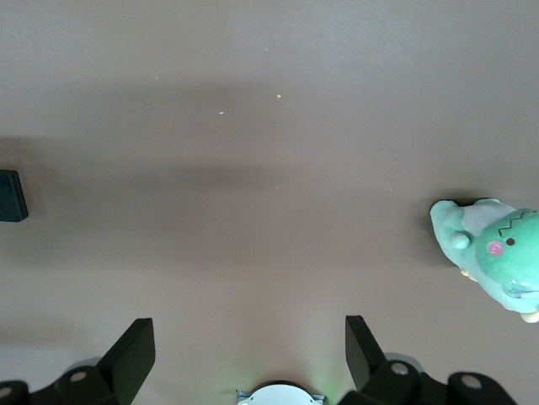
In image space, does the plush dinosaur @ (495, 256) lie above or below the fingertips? above
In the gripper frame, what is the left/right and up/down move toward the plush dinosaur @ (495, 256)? right by 27.1 cm, then down by 2.6 cm
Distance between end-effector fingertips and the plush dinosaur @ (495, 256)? 34.1 cm
